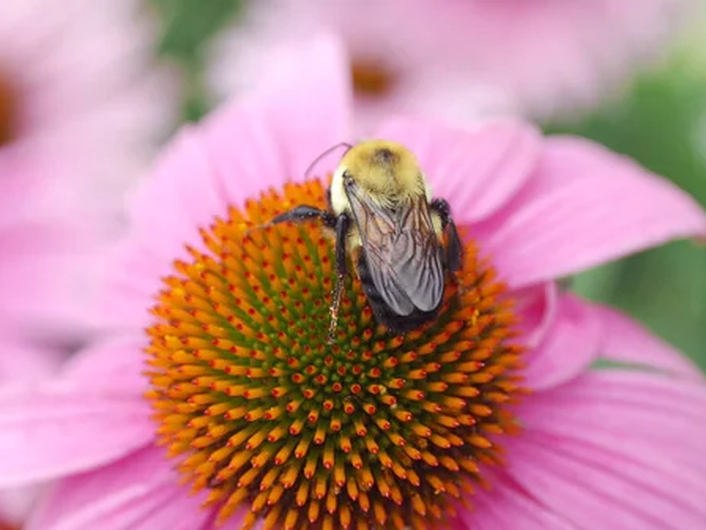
What's the camera's distance to the bumblebee? 12.4 cm
